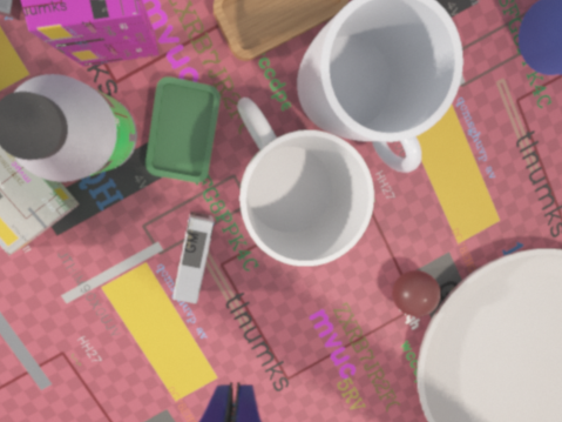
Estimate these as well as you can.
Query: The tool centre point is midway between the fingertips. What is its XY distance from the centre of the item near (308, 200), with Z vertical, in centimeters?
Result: 6.9 cm
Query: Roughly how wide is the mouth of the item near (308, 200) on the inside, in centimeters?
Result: 8.6 cm
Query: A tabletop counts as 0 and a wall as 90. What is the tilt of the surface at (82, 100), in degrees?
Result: 67°
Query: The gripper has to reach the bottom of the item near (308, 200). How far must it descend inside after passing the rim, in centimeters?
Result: 7.6 cm
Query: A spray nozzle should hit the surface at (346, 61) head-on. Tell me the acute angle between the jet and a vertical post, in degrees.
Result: 0°
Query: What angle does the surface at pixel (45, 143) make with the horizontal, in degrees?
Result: 0°
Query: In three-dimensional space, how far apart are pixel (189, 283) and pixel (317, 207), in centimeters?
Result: 12.4 cm
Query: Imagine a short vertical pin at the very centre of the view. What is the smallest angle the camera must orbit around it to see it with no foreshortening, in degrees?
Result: 79°
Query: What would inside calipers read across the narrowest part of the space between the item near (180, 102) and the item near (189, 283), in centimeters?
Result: 2.4 cm
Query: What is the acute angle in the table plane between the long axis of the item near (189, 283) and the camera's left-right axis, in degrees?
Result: 77°
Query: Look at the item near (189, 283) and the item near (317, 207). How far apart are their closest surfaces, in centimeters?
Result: 2.4 cm
